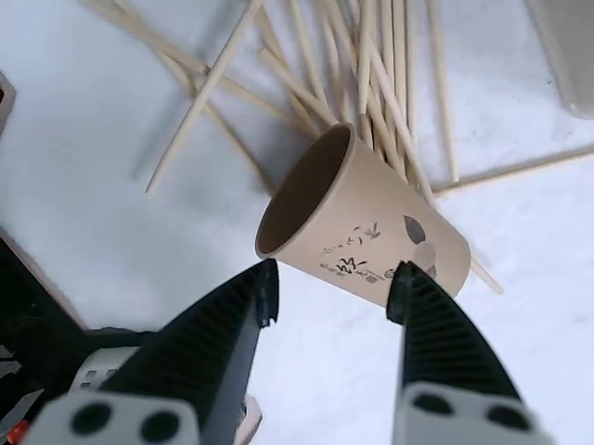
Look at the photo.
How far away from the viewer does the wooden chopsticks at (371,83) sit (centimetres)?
The wooden chopsticks at (371,83) sits about 22.5 cm away.
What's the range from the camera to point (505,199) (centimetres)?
25.2 cm or so.
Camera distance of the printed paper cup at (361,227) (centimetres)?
16.6 cm.
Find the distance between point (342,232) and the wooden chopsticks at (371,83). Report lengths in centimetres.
I'd say 10.1 cm.
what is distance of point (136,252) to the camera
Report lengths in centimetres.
23.7 cm.
